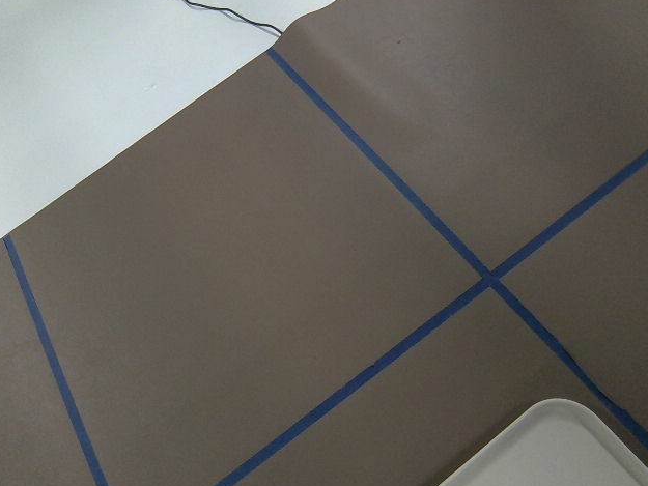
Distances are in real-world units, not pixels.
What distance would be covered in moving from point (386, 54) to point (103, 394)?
0.48m

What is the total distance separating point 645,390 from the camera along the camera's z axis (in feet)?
1.25

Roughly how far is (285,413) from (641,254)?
345 millimetres

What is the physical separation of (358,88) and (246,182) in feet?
0.56

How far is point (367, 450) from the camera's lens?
16.08 inches

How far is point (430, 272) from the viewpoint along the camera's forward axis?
456mm

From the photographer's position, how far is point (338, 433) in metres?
0.42

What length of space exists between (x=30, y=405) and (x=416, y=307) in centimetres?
40.5

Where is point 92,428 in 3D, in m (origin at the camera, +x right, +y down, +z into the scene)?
(-0.226, 0.182, 0.470)

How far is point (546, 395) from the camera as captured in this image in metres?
0.40

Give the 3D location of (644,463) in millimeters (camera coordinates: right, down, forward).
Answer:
(243, 168, 362)

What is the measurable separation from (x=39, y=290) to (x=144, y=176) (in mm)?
175

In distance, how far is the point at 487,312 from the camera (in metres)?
0.43

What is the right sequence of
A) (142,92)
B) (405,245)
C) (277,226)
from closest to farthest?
(405,245) → (277,226) → (142,92)

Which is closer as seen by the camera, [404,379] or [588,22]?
[404,379]

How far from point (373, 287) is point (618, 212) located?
0.23 m

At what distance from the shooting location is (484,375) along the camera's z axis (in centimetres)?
41.1

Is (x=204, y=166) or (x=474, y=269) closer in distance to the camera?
(x=474, y=269)

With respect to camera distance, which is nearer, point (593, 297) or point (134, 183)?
point (593, 297)

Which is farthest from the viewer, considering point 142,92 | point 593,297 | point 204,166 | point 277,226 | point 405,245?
point 142,92

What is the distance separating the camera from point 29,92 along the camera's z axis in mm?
846

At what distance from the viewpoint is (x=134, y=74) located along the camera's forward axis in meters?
0.81

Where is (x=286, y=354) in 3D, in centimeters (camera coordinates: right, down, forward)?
(-3.5, 10.6, 45.6)
